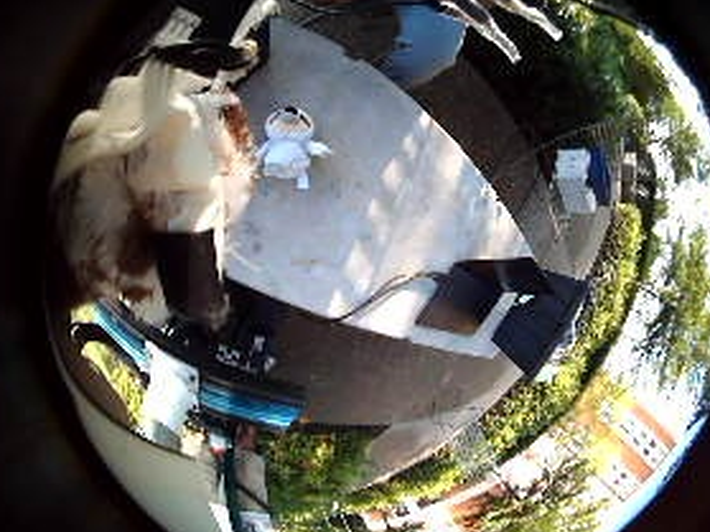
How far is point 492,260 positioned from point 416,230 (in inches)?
8.60

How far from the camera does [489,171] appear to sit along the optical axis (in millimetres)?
946

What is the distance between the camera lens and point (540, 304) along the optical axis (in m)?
0.57

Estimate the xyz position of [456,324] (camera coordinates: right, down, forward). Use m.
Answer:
(0.378, 0.228, 0.642)

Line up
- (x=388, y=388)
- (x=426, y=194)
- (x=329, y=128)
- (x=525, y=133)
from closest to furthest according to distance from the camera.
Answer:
(x=329, y=128) < (x=426, y=194) < (x=525, y=133) < (x=388, y=388)

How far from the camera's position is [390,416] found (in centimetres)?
172.9

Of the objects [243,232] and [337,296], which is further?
[337,296]

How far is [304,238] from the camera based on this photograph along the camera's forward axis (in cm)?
43.3

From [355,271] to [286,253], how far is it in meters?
0.17

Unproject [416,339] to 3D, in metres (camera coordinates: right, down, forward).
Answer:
(0.214, 0.271, 0.645)

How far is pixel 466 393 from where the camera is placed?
1998mm

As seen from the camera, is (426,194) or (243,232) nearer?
(243,232)

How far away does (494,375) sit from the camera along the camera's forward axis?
2.05 meters

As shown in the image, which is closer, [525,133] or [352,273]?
[352,273]

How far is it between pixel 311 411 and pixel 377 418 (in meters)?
0.75

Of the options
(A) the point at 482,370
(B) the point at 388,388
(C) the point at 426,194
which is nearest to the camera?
(C) the point at 426,194

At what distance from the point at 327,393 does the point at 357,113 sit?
1.70 metres

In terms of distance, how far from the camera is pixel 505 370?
6.894 feet

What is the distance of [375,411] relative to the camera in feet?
5.30

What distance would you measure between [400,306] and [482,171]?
103.1 cm

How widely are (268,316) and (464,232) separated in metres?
0.73

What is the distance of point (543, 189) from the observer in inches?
42.50

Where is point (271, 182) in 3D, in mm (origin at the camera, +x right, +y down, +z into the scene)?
(-182, -172, 372)
